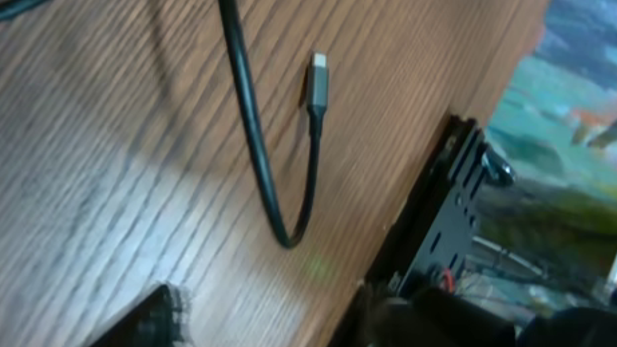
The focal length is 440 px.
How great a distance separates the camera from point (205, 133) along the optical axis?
0.626 ft

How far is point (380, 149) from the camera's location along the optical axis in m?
0.288

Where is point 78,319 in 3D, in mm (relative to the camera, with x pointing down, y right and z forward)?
(59, -94, 172)

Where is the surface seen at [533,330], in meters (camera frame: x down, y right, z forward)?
(0.082, 0.117, 0.238)

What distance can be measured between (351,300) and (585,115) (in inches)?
35.01

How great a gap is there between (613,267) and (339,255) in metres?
1.213

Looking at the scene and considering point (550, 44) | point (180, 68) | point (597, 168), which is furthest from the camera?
point (597, 168)

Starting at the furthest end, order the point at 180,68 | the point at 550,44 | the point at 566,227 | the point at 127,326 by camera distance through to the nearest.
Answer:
the point at 566,227 > the point at 550,44 > the point at 180,68 > the point at 127,326

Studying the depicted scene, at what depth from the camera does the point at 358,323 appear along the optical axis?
30.2cm

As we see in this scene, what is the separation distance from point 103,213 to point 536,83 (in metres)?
0.983

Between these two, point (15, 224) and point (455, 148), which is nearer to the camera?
point (15, 224)

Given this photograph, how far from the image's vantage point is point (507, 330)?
247 mm

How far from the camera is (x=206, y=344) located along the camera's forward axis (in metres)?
0.226

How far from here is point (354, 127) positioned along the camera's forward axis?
0.262 metres

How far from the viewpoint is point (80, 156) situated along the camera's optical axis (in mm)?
155

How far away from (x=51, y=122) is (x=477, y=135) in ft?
0.951

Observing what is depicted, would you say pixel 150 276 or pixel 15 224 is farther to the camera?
pixel 150 276

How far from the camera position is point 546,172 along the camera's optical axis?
4.126ft

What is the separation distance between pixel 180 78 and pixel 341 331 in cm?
21.3

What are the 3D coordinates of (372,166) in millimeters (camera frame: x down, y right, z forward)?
(-5, 41, 286)

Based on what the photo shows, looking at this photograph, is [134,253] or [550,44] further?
[550,44]

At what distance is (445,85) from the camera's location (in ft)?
1.056

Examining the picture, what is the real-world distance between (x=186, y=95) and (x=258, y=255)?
0.098 metres
